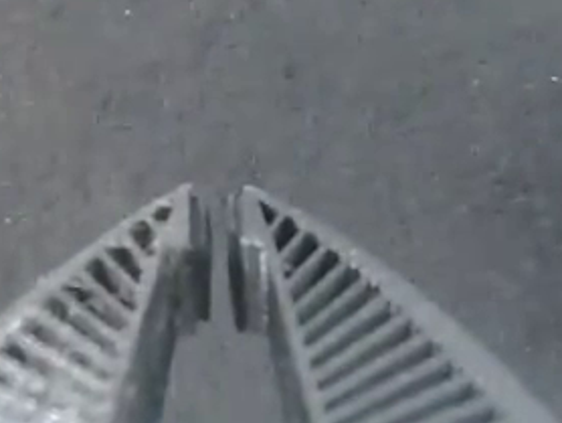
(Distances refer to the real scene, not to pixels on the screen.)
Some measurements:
Pixel (x=534, y=144) and pixel (x=184, y=81) sit about 4 inches from each other.
The camera depth at pixel (x=530, y=262) is 9 inches.
From the viewpoint, pixel (x=534, y=144) is farther than pixel (x=9, y=391) by approximately 6 inches.
The distance from the camera to pixel (x=300, y=160) is 10 inches.
